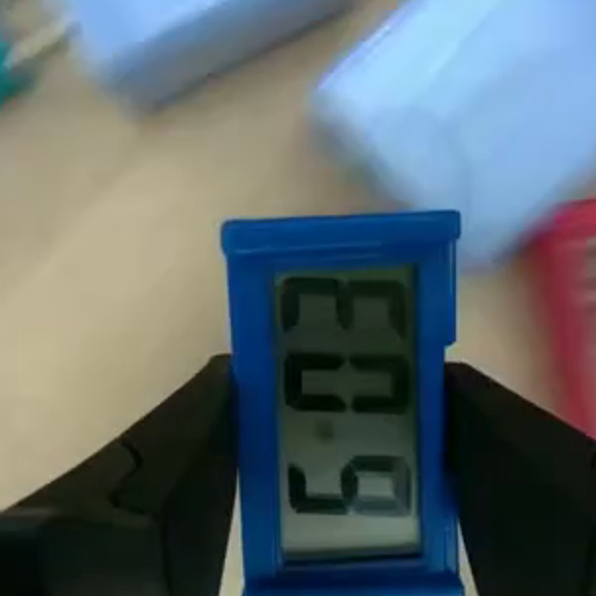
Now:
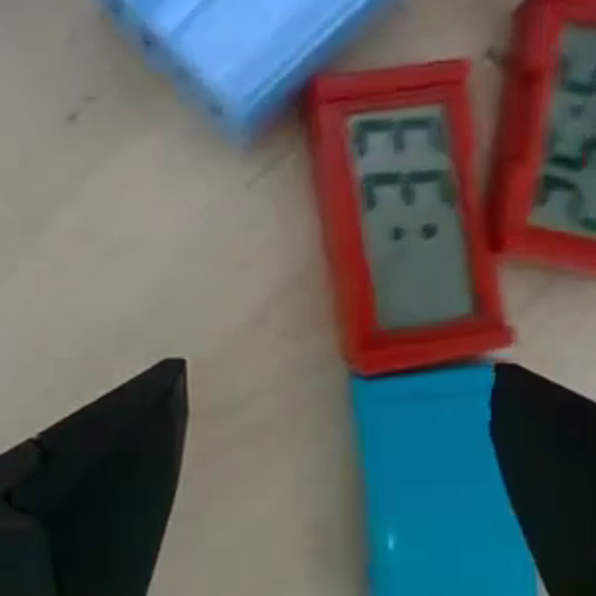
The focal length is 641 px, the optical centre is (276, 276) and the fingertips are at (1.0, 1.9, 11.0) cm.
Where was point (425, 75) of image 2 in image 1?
out of view
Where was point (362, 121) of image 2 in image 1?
out of view
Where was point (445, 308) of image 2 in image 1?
out of view
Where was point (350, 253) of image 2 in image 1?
[577, 383]
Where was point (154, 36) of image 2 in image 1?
[388, 172]
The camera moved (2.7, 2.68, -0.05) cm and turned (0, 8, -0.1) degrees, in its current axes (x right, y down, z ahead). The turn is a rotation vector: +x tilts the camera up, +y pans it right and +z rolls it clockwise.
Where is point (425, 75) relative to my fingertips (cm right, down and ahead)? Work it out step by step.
In image 1: out of view, so can't triangulate
Depth ≈ 13.3 cm
Right of the camera = (x - centre x) · depth / focal length = (425 - 276) · 13.3 / 641 = 3.1 cm
Down from the camera = (y - centre y) · depth / focal length = (75 - 276) · 13.3 / 641 = -4.2 cm
Offset = (right, down, depth) - fingertips = (3.1, -4.2, 13.3) - (1.0, 1.9, 11.0) = (2.1, -6.1, 2.3) cm
Between the fingers? no
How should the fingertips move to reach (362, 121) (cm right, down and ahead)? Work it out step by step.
In image 1: out of view, so can't triangulate
Depth ≈ 13.6 cm
Right of the camera = (x - centre x) · depth / focal length = (362 - 276) · 13.6 / 641 = 1.8 cm
Down from the camera = (y - centre y) · depth / focal length = (121 - 276) · 13.6 / 641 = -3.3 cm
Offset = (right, down, depth) - fingertips = (1.8, -3.3, 13.6) - (1.0, 1.9, 11.0) = (0.8, -5.2, 2.6) cm
Between the fingers? no
